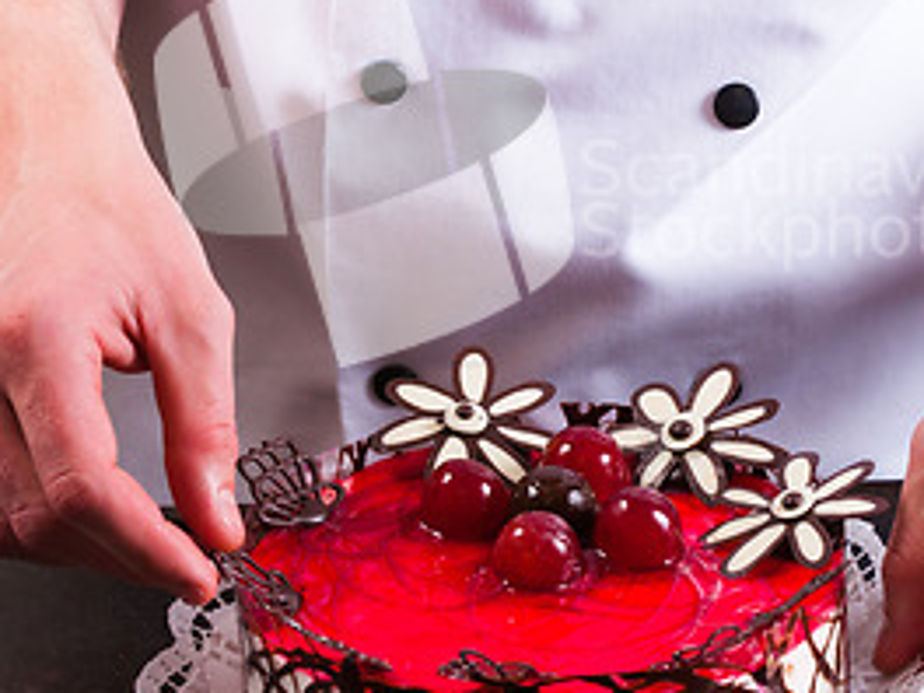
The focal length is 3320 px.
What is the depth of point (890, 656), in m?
1.17
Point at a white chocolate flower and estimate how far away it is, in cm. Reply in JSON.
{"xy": [789, 512], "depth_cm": 117.1}
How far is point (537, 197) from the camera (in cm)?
140.0
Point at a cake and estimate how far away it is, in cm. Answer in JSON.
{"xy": [544, 617], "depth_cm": 114.0}
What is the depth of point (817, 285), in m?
1.44
